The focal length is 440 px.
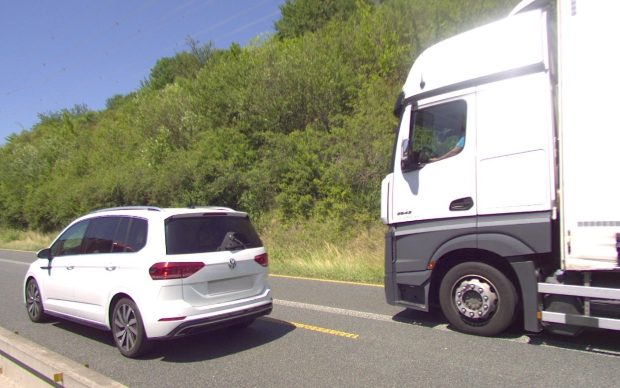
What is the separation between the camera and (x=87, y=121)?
181ft

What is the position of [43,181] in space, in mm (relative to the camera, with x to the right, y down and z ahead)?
(-20913, -966, 33882)

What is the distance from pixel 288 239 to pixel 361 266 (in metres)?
0.78

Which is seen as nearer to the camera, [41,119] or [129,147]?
[129,147]

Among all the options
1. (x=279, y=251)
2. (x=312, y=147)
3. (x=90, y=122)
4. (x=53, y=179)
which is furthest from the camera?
(x=90, y=122)

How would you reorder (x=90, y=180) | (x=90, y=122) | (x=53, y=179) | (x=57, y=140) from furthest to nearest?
1. (x=90, y=122)
2. (x=57, y=140)
3. (x=53, y=179)
4. (x=90, y=180)

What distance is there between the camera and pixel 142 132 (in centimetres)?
2562

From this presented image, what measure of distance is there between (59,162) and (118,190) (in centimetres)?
2011

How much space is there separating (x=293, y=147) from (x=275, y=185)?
1.63 meters

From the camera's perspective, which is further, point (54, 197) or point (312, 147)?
point (54, 197)

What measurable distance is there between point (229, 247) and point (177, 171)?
16.9 m

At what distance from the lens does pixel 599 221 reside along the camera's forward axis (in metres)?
4.58

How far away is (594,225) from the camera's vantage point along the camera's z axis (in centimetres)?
461

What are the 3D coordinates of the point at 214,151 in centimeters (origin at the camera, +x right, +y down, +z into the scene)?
(-434, -187, 1992)

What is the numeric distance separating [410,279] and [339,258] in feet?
8.01

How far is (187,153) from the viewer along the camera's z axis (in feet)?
75.4

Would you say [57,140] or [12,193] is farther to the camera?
[57,140]

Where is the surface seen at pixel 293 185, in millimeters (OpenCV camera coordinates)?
(-667, -327, 17064)

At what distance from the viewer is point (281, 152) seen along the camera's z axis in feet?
64.2

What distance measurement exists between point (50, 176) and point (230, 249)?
121 feet

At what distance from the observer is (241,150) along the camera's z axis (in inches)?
750

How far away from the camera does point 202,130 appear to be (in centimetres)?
2415

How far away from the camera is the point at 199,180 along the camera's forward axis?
18.8m
